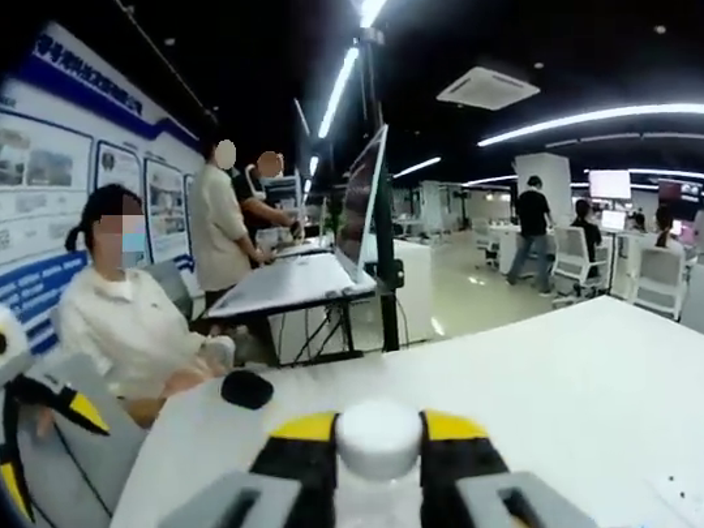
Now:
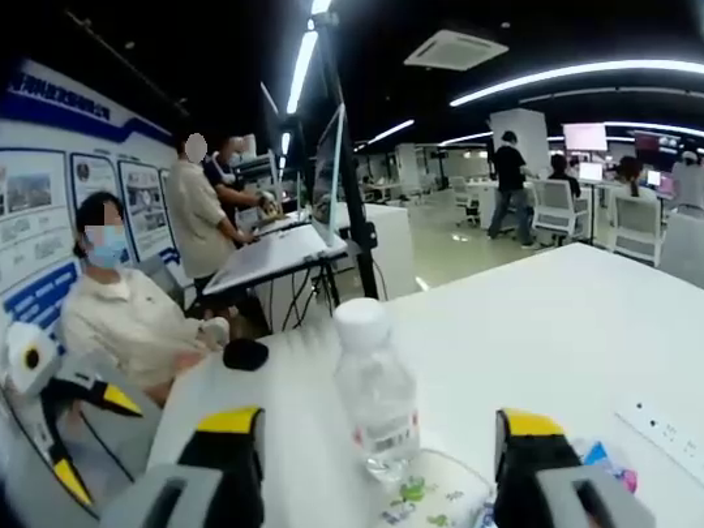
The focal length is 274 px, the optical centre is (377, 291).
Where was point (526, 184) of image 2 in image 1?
[548, 231]
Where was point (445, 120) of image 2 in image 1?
[471, 160]
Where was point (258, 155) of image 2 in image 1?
[285, 176]
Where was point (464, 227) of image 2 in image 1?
[483, 270]
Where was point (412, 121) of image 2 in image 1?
[439, 159]
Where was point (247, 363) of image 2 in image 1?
[247, 399]
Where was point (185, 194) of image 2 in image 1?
[208, 202]
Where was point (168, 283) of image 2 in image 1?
[178, 291]
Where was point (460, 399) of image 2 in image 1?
hidden
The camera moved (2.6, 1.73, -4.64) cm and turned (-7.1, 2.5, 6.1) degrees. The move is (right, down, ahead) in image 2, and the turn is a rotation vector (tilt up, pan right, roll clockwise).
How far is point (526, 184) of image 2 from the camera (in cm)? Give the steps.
Match in image 1: (548, 231)
Lens distortion: too large to triangulate
Depth by eye ≈ 283.8 cm
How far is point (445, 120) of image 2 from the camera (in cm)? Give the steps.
Match in image 1: (471, 160)
Lens distortion: too large to triangulate
Depth by eye ≈ 469.5 cm
